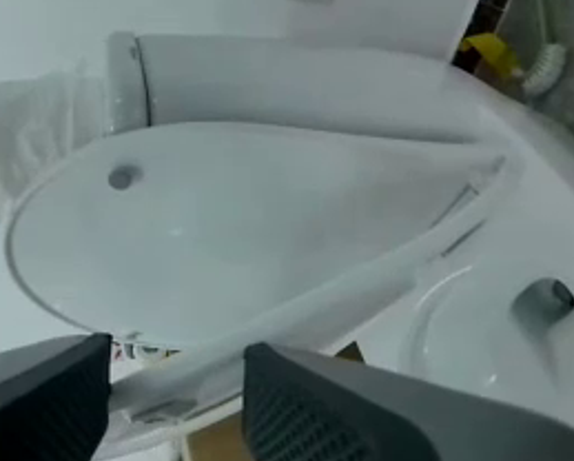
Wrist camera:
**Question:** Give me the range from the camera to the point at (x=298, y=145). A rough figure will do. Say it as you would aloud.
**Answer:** eight inches

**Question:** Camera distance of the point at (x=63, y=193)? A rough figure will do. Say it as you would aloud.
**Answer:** seven inches

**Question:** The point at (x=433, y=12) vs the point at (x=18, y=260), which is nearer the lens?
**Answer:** the point at (x=18, y=260)

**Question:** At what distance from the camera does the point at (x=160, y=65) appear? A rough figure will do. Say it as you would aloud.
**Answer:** seven inches

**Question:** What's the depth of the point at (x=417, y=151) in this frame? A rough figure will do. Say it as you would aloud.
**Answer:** nine inches

